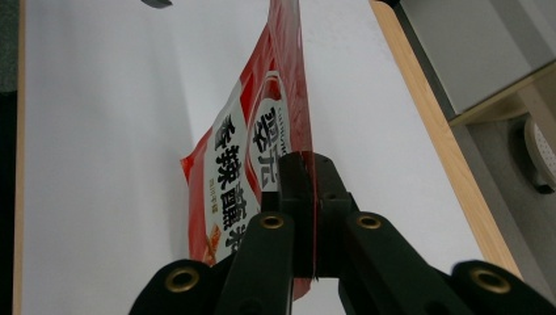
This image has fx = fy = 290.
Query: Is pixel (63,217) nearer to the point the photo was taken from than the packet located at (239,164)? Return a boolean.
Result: False
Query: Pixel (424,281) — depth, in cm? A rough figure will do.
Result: 5 cm, roughly.
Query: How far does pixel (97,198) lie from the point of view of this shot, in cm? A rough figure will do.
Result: Maybe 25 cm.
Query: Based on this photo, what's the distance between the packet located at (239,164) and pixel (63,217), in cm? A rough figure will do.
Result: Best guess: 17 cm.
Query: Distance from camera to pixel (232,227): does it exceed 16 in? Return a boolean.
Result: False
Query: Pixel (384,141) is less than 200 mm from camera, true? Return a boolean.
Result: False
